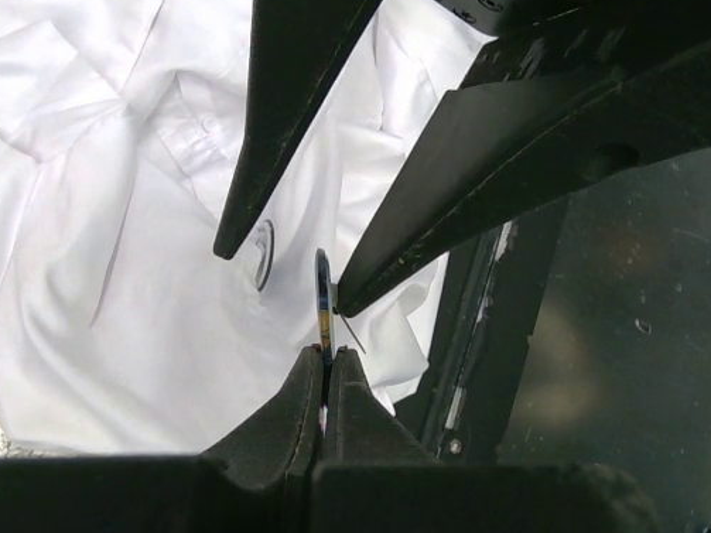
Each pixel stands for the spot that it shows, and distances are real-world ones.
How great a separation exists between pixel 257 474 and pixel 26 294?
0.764 feet

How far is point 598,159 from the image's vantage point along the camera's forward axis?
0.294 ft

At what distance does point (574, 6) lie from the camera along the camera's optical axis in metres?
0.10

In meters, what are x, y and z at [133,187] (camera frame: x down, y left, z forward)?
(-0.044, 0.124, 0.312)

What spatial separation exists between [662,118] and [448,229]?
44mm

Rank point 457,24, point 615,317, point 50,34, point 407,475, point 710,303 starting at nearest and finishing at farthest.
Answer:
point 407,475 < point 50,34 < point 457,24 < point 615,317 < point 710,303

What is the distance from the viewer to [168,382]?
10.49 inches

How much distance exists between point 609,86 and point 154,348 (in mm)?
254

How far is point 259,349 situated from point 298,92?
0.619ft

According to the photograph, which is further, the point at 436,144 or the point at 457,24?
the point at 457,24

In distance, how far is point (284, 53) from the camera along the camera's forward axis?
0.09 m

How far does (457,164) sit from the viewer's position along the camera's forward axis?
111 millimetres

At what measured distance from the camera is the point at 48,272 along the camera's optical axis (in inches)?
10.26

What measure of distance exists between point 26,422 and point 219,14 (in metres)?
0.26

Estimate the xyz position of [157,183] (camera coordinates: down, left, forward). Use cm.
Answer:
(-4.7, 11.2, 31.5)

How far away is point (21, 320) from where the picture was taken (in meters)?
0.25

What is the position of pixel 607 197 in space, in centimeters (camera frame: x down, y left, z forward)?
(-6.7, -24.4, 53.8)

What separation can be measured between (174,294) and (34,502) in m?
0.26

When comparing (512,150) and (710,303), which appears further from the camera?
(710,303)

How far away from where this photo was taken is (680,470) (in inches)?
22.62

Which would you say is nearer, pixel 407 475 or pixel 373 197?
pixel 407 475

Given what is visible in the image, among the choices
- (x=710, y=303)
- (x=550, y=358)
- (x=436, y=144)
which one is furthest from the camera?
(x=710, y=303)

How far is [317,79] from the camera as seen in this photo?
91mm
